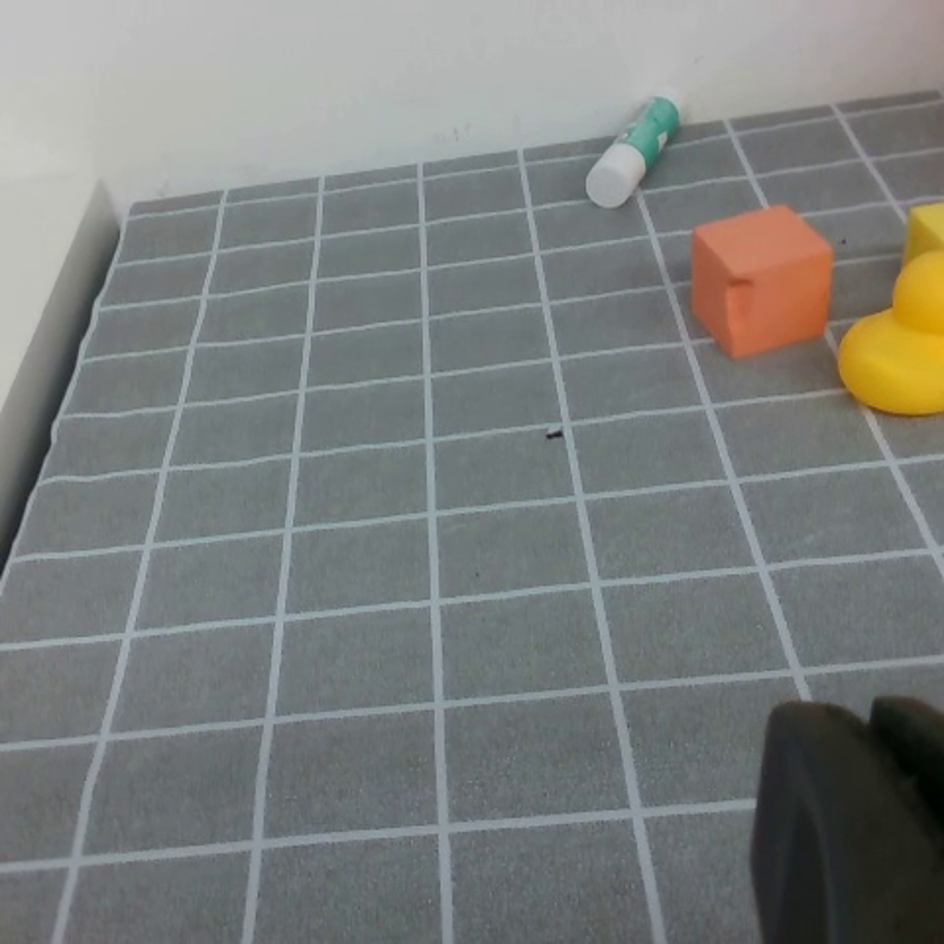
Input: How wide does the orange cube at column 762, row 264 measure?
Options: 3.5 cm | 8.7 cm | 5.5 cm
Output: 5.5 cm
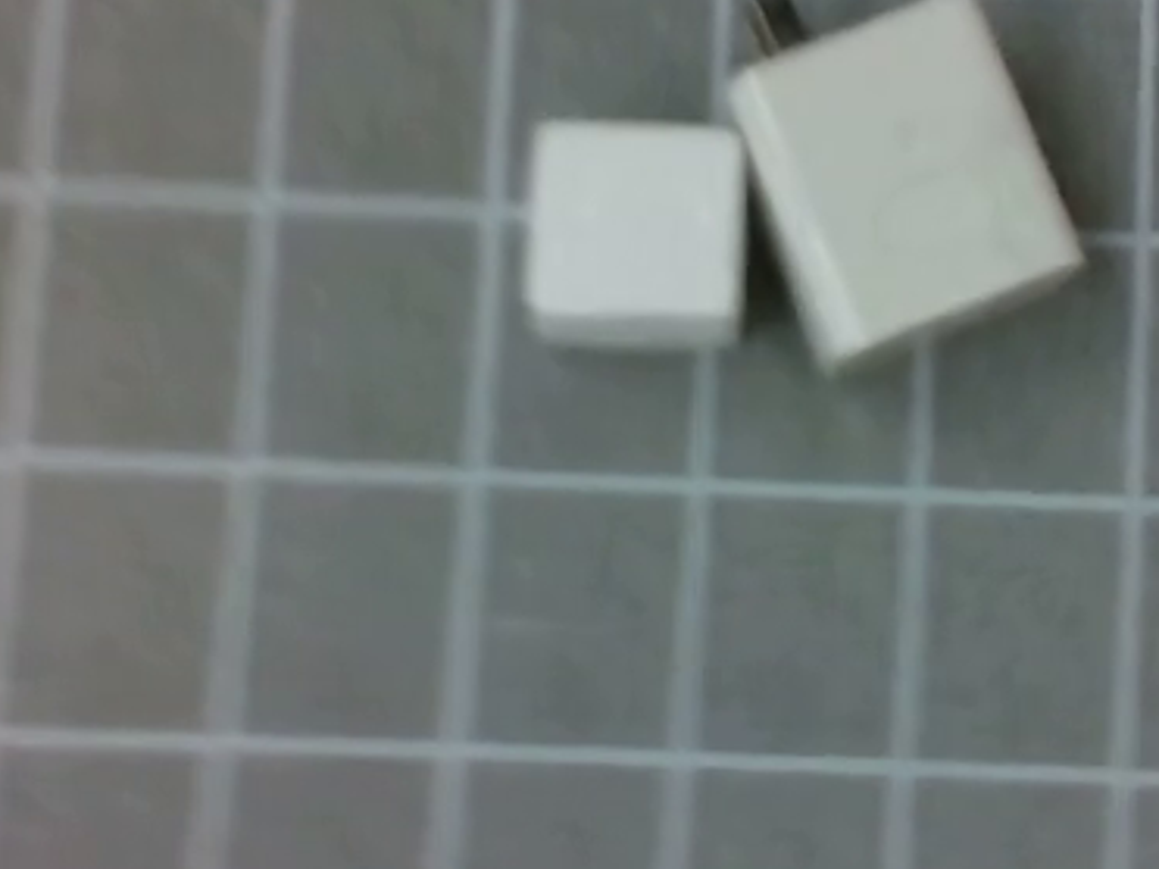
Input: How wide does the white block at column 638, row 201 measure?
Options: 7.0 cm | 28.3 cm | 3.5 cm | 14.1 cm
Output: 3.5 cm
